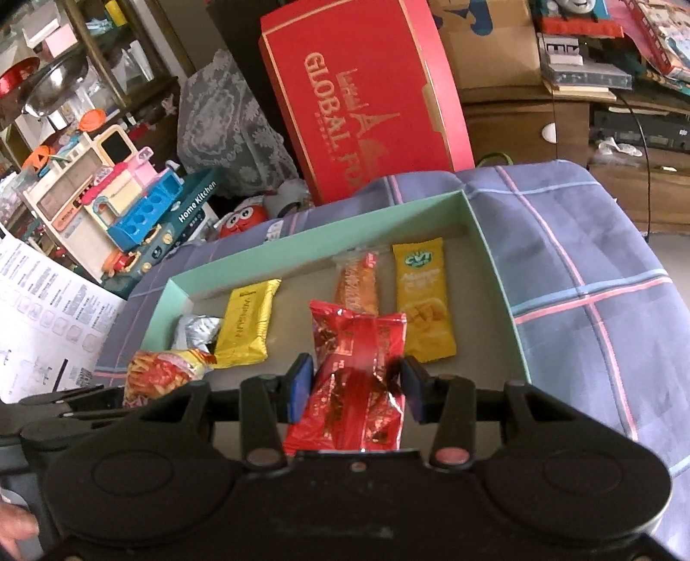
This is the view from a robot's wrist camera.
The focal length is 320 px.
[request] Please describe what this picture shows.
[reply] A black gripper holds a packet over a shallow green-edged box with several wrapped snacks in it, with toys and boxes in the cluttered background.
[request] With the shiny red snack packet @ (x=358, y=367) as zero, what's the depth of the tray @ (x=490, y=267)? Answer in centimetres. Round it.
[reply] 10
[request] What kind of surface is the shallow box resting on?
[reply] A bluish-purple plaid cloth.
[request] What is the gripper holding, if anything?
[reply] The gripper is holding a shiny red packet between its jaws.
